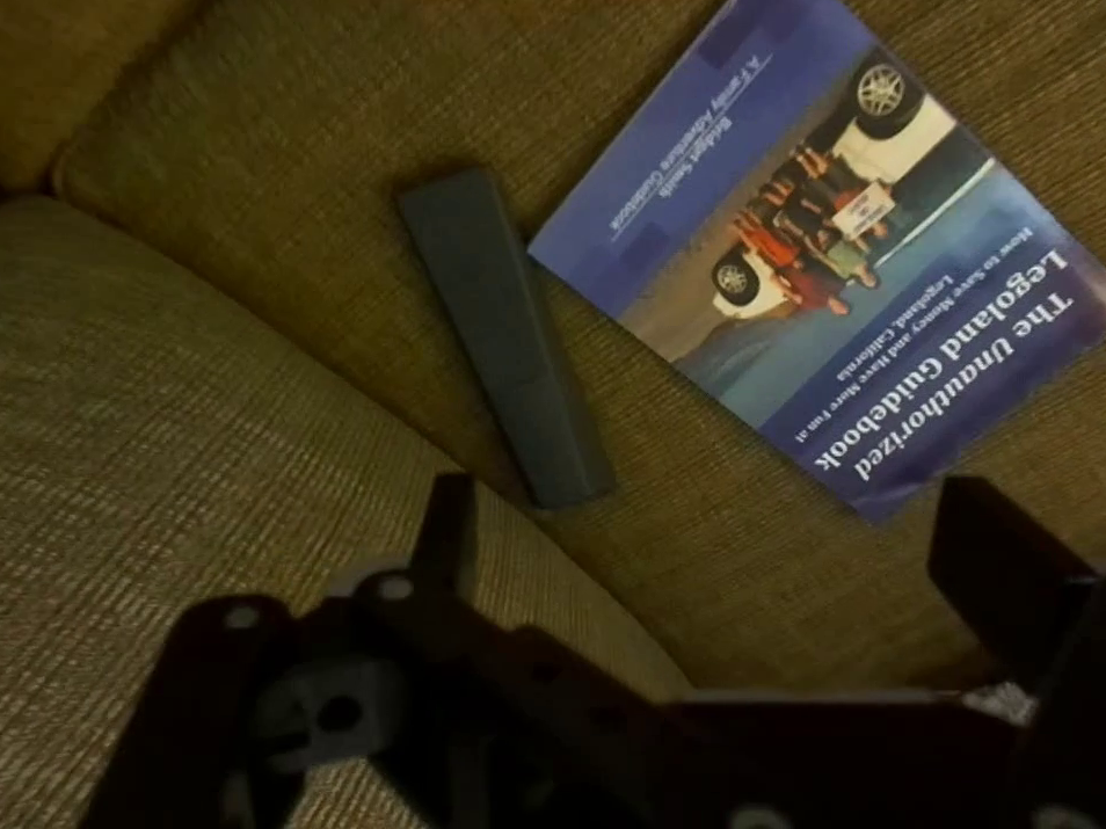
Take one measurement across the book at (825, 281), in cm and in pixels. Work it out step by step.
Real size: about 15.2 cm
Edges: (724, 406), (956, 121)
Size in pixels = sqrt((956 - 724)^2 + (406 - 121)^2) = 367 px
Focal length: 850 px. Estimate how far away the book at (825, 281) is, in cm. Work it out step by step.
Distance = focal length * real size / size in pixels = 850 * 15.2 / 367 = 35.2 cm
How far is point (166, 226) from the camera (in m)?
0.383
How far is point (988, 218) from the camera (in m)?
0.363
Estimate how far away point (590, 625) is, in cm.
40.6
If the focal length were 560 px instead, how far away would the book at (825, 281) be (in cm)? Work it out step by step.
Distance = focal length * real size / size in pixels = 560 * 15.2 / 367 = 23.2 cm
